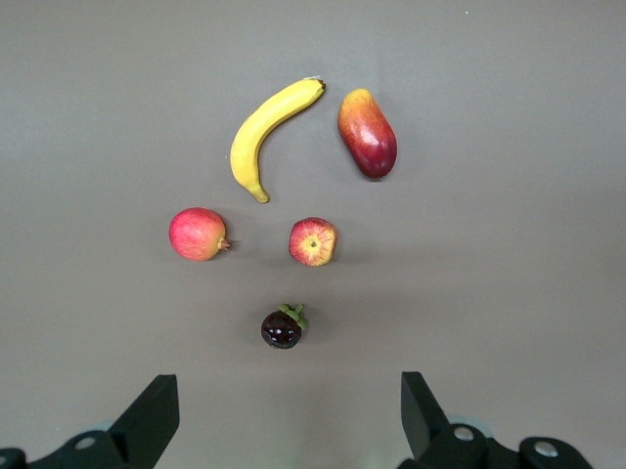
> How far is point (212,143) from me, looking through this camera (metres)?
Maybe 0.557 metres.
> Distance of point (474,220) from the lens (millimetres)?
559 millimetres, roughly.
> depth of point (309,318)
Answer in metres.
About 0.604 metres from the camera.
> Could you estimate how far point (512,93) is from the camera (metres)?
I'd say 0.523 metres.
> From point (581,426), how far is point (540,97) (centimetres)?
About 52.9 centimetres.
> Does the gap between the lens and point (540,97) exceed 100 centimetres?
No
